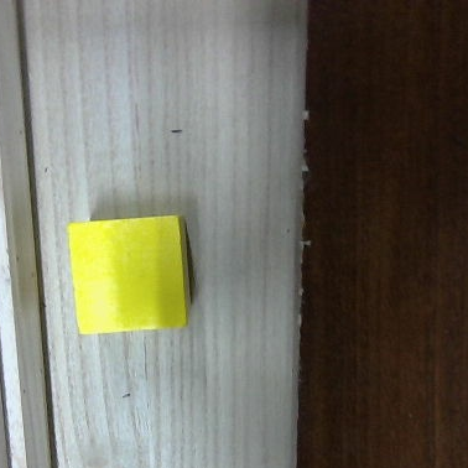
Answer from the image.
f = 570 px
### What's the range from the camera to the block at (129,263)?
9.9 inches.

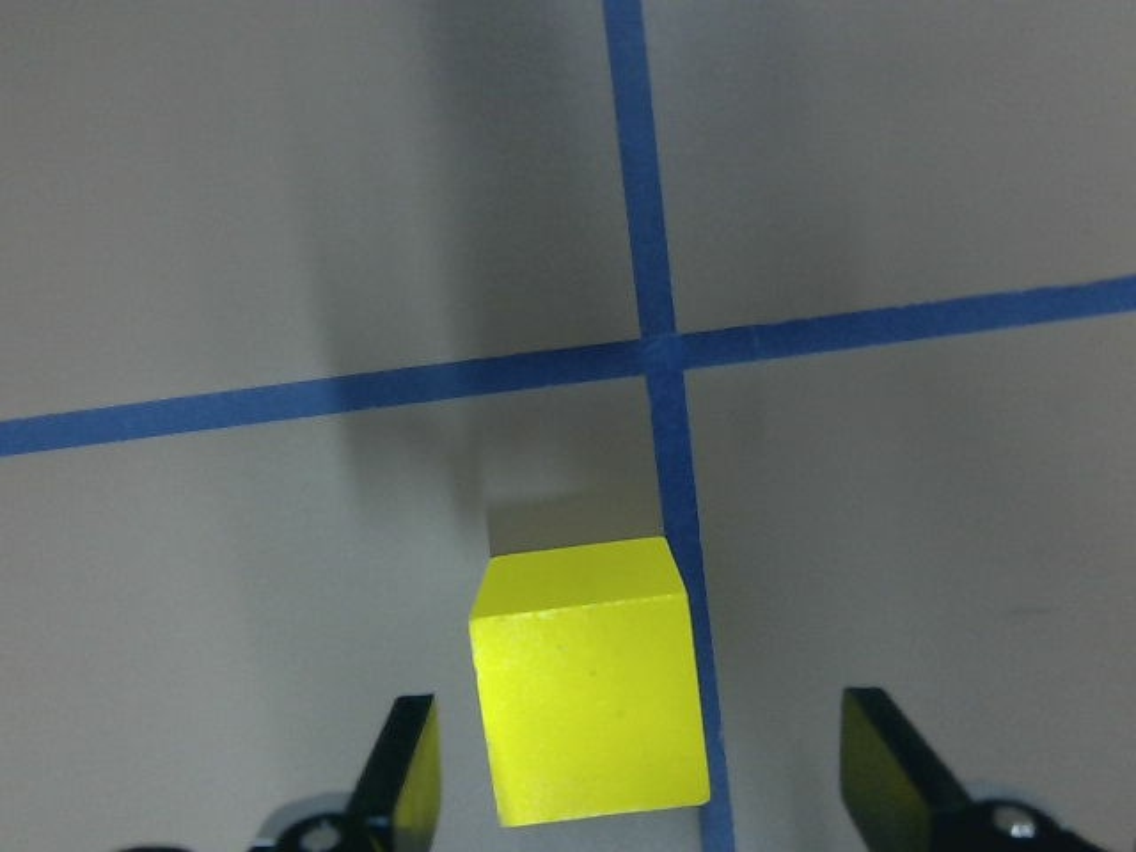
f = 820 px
### What's the range from the camera to the block at (581,639)?
7.2 inches.

